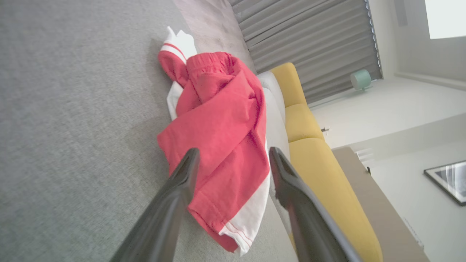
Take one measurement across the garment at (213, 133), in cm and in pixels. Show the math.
Physical span ≈ 19.8 cm
Opposite edges: (212, 236), (215, 52)
Span in the image = √((215 − 212)² + (236 − 52)²) = 184 px
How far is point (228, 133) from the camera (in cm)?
17.4
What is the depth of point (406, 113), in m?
1.867
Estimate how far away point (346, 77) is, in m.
3.242
